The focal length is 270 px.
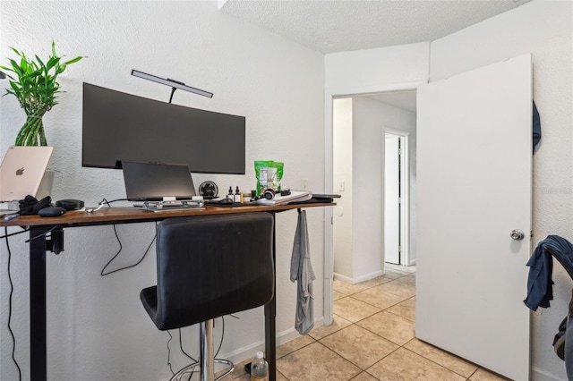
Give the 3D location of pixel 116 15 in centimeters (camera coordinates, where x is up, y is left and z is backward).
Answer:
(96, 93, -148)

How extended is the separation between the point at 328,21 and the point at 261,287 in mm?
1920

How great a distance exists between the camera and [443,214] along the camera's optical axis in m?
2.08

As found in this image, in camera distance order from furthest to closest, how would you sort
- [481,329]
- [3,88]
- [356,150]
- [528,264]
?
[356,150], [481,329], [528,264], [3,88]

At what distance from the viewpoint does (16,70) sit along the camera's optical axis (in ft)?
3.52

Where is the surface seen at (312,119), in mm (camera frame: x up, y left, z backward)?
(639, -237, -2426)

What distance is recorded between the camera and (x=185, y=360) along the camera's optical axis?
66.7 inches

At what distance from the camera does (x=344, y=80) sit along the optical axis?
2.49 m

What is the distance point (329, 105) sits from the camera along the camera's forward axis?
8.21 feet

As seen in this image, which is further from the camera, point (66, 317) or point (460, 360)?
point (460, 360)

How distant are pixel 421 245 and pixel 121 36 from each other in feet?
8.22

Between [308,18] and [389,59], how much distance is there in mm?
843

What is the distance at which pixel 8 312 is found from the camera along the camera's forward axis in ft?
4.05

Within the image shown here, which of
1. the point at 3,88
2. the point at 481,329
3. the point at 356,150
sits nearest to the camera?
the point at 3,88

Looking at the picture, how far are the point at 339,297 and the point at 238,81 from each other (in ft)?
8.24

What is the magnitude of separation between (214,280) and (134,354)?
99 cm

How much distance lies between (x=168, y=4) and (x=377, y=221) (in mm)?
3355

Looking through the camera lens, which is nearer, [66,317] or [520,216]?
[66,317]

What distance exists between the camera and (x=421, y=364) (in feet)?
6.27

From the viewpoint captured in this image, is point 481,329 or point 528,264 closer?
point 528,264

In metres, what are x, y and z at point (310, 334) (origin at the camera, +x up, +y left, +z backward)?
(-1.23, -0.20, -2.32)

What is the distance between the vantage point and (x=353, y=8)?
185 cm

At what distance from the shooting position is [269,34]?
213 cm
